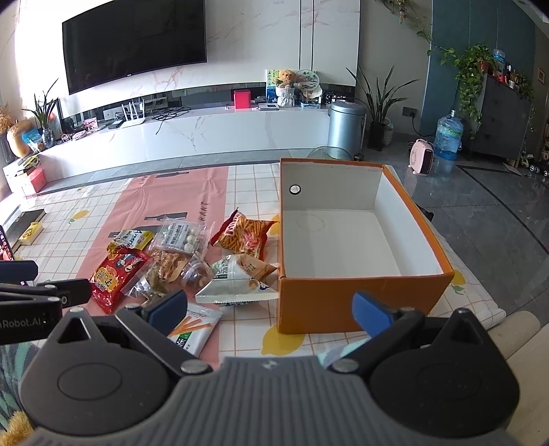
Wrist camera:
In terms of distance from the camera, does the surface at 235,180 exceed the surface at 268,278? (yes/no)
Yes
Work out how far the surface at 297,216 is from the camera's viewpoint. No need to be exact. Reply in plain English.
53 cm from the camera.
Quick one: depth of the surface at 220,58? No need to be exact. Reply in plain English.
Somewhere near 161 cm.
Tell me how far into the scene the surface at 91,49 sits, measured from the camera. No need to be exact. Reply in plain English.
I'd say 124 cm.
camera to the surface at 131,167 distance pls
No need to be exact. Reply in plain English.
Roughly 174 cm from the viewpoint.
Next, the distance between the surface at 416,273 and the surface at 220,58. No need to be exact. Reply in plain English.
approx 197 cm
Find the distance between the surface at 91,49 and the surface at 268,278. No need to be exact. Reply in plain English.
~221 cm
Estimate the distance that separates the surface at 235,180 and the surface at 297,216. No need to be exact. Reply in plain English.
roughly 21 cm
